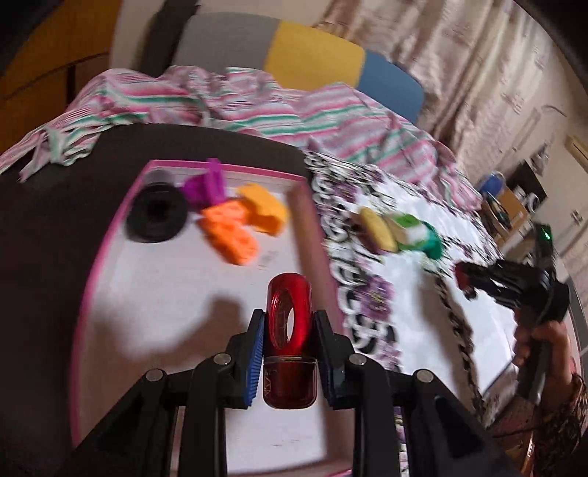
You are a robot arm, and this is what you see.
Seen from the camera, the point at (332,177) lies at a depth of 361 millimeters.
Between the point at (228,383) and the point at (373,76), the more distant from the lens is the point at (373,76).
Judging by eye, the point at (365,361) is 71 millimeters from the camera.
The estimated depth of the point at (390,195) from the camera is 412 millimeters.
The range from the camera to the point at (171,291) is 162 millimeters.
